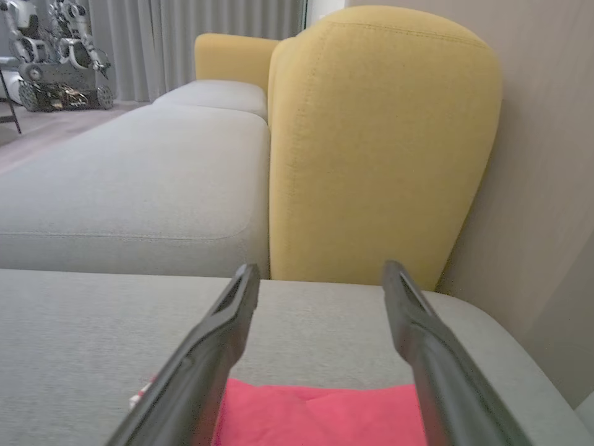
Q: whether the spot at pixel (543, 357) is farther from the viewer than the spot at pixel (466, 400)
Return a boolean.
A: True
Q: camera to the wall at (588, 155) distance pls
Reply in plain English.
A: Its depth is about 12 inches.
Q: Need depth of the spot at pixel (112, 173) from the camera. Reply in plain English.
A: The depth is 25 inches.
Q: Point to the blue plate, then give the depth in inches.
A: There isn't a blue plate in this view.
